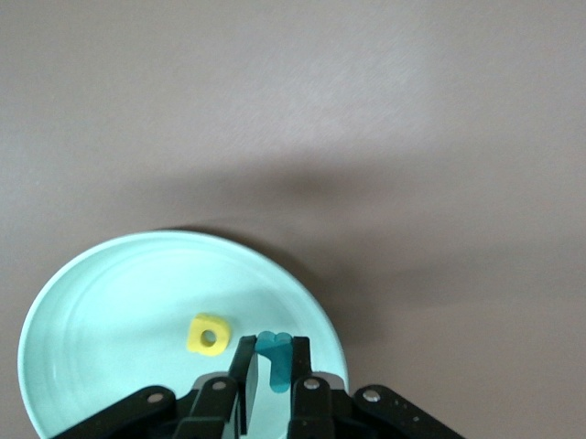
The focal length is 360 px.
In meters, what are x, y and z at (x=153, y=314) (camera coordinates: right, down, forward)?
(-0.090, 0.057, 0.223)

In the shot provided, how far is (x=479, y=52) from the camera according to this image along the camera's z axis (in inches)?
7.45

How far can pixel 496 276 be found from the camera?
8.52 inches

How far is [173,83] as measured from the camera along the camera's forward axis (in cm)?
19.9

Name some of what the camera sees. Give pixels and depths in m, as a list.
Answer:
- green plate [110, 302]: 0.222 m

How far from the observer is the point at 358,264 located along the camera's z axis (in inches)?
8.57

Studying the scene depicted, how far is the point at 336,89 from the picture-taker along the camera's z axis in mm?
196

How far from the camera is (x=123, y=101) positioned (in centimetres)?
20.2

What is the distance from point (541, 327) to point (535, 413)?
6.3cm

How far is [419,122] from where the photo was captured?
0.199 m

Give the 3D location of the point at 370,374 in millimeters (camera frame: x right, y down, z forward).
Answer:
(49, 100, 234)

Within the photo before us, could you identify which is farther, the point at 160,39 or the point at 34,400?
the point at 34,400

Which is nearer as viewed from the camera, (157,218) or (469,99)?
(469,99)

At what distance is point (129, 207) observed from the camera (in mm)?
215

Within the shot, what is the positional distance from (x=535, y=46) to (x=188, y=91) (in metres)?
0.190

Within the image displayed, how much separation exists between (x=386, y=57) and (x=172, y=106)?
12.2 centimetres

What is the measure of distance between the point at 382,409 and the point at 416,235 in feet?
0.422

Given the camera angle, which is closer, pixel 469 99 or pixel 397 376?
pixel 469 99
